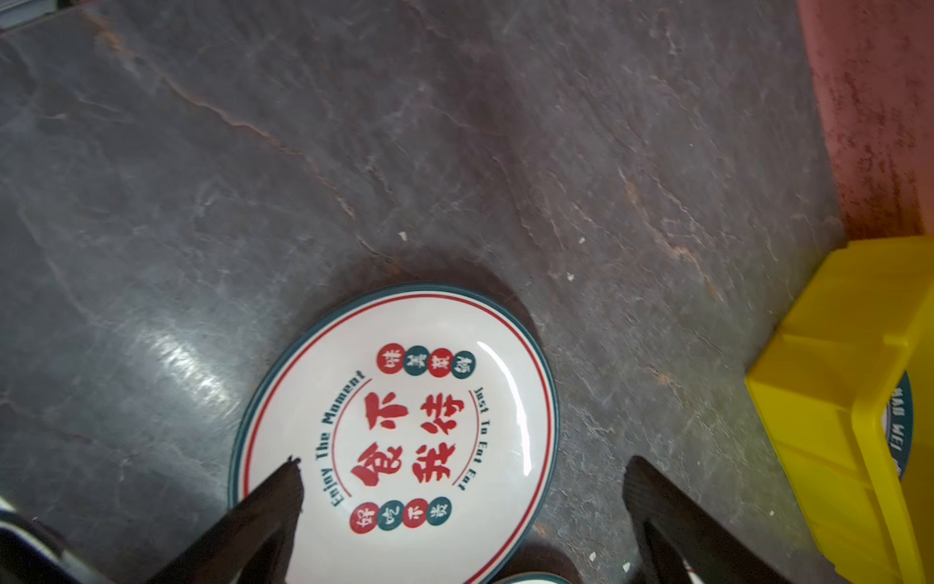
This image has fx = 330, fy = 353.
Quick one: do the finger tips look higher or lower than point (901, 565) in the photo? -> higher
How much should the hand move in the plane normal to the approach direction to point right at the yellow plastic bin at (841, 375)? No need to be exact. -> right: 34 cm, down: 11 cm
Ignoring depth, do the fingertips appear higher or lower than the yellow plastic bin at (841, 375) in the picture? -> lower
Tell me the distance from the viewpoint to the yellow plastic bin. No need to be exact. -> 30 cm
